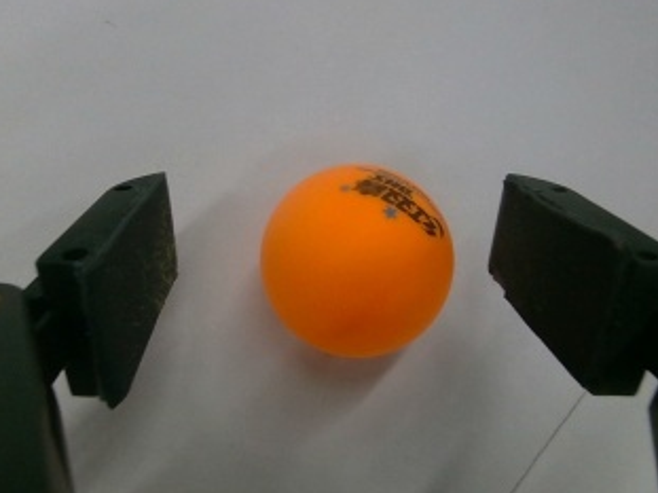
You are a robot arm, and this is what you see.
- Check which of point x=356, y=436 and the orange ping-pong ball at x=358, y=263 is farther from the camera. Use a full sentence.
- Checking point x=356, y=436 against the orange ping-pong ball at x=358, y=263, the farther from the camera turns out to be point x=356, y=436.
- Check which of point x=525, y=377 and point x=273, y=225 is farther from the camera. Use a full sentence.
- Checking point x=525, y=377 against point x=273, y=225, the farther from the camera turns out to be point x=525, y=377.
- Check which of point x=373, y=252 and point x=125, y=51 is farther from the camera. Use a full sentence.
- Checking point x=373, y=252 against point x=125, y=51, the farther from the camera turns out to be point x=125, y=51.
